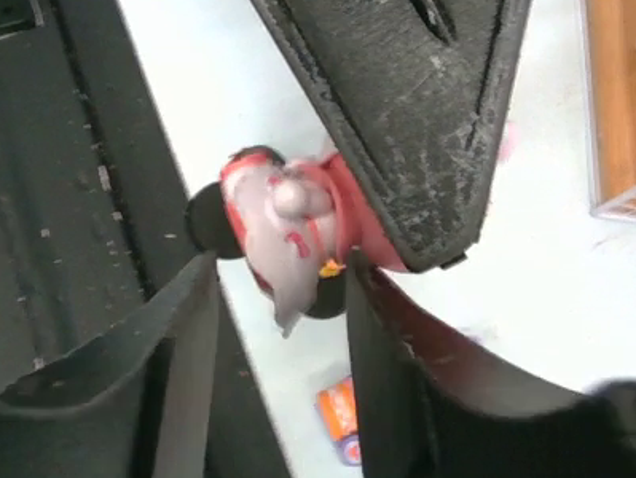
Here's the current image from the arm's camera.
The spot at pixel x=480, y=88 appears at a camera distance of 0.096 m.
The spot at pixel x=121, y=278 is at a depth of 0.334 m.
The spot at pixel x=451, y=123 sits 0.097 m from the camera.
